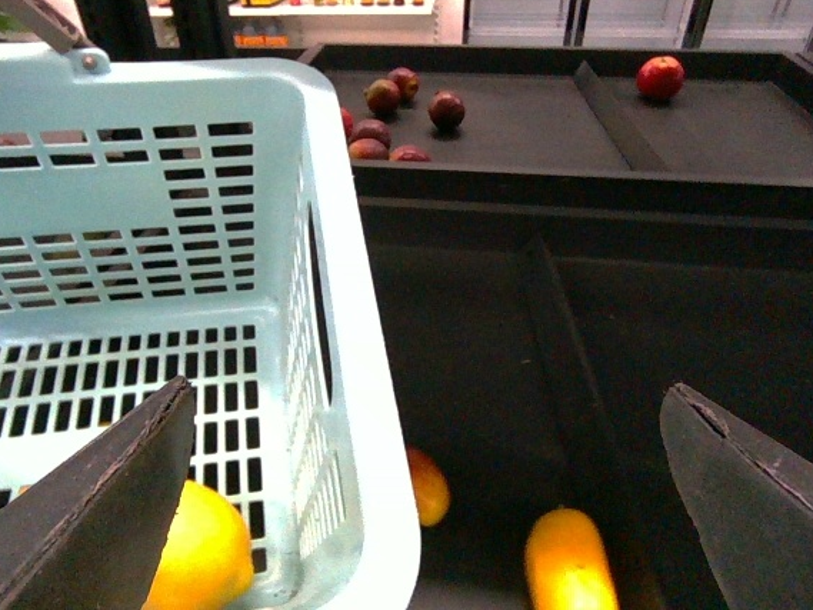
**Question:** Would the basket located at (143, 223) have to shift to the right or to the left to be centred horizontally in the shot? Format: JSON
**Answer:** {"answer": "right"}

**Question:** For the handle located at (42, 17) to reach the basket located at (143, 223), which vertical direction in the image does it need to move? Format: JSON
**Answer:** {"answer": "down"}

**Question:** In the camera image, which side of the hand is the handle located at (42, 17) on: right or left? Format: JSON
**Answer:** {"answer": "left"}

